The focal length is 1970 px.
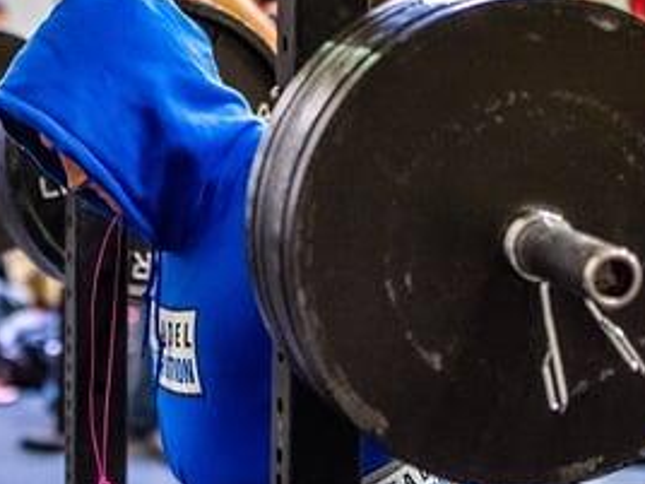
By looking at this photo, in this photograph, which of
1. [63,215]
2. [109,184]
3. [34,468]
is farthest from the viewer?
[34,468]

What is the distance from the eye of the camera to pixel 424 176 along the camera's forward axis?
4.47 feet

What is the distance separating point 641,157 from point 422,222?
17 cm

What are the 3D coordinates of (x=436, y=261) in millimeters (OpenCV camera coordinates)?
(78, 13, 1368)

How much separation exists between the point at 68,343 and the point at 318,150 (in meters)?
1.04

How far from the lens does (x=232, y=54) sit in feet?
8.31

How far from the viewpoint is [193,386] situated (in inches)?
74.6

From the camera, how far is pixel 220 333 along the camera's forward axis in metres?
1.86

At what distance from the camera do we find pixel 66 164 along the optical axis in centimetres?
181

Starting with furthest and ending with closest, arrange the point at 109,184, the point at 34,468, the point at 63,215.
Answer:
the point at 34,468
the point at 63,215
the point at 109,184

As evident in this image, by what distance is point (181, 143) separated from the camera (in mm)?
1793

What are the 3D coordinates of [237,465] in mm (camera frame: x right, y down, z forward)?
(-82, 213, 1887)

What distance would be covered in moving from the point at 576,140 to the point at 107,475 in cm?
115

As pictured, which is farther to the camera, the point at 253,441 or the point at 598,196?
the point at 253,441

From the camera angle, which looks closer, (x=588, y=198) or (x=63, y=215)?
(x=588, y=198)

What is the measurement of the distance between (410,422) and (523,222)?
0.16 meters

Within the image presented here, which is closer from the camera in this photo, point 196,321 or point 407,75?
point 407,75

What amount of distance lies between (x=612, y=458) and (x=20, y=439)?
18.1ft

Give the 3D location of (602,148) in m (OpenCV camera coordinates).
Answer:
(0.20, -0.07, 1.40)

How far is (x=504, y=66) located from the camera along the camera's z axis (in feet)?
4.48

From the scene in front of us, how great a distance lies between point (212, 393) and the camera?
1.87 m

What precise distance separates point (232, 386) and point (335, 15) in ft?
1.58

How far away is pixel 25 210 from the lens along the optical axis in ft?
8.09
